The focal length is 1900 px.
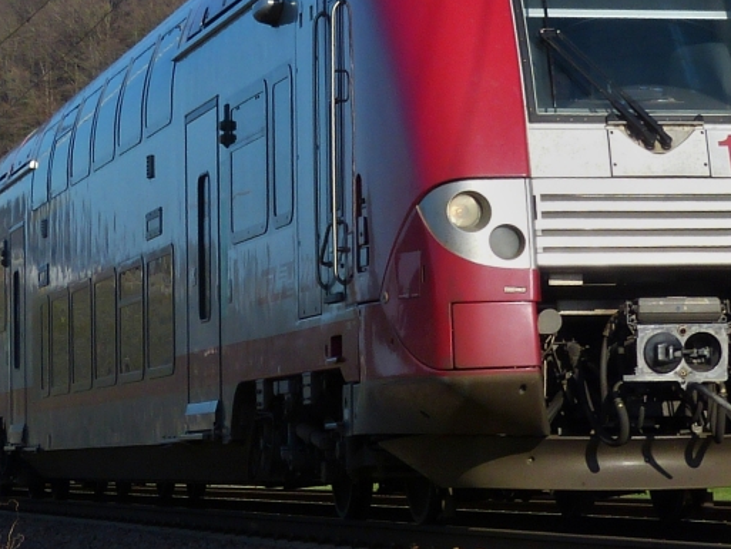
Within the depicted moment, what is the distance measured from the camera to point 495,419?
1005 centimetres

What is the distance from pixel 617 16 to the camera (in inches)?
415

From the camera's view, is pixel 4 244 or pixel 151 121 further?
pixel 4 244

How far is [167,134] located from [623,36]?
554 cm

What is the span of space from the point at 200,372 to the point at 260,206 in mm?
1894

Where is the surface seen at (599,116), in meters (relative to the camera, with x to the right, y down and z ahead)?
(1.25, -0.85, 10.11)

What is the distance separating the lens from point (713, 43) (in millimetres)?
10585

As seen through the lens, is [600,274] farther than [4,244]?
No

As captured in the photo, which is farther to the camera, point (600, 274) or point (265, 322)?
point (265, 322)

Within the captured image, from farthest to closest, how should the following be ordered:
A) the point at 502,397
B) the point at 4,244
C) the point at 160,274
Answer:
the point at 4,244 → the point at 160,274 → the point at 502,397

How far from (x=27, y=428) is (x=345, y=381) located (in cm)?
997

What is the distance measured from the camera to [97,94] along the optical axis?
18.4m

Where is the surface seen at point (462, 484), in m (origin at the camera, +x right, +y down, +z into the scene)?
(0.55, 1.19, 10.84)

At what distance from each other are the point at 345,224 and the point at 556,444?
5.73 ft

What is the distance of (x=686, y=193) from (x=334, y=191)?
7.05 ft

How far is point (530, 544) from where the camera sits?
11.3 m

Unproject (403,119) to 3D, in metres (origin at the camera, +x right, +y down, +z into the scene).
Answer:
(0.21, -0.83, 10.15)

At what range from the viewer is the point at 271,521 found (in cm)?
1526

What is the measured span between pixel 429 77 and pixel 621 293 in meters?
1.57

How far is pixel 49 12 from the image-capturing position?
55263 millimetres

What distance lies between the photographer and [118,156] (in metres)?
16.7

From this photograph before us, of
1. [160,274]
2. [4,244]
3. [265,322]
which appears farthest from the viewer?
[4,244]

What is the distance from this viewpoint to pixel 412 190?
10.0m
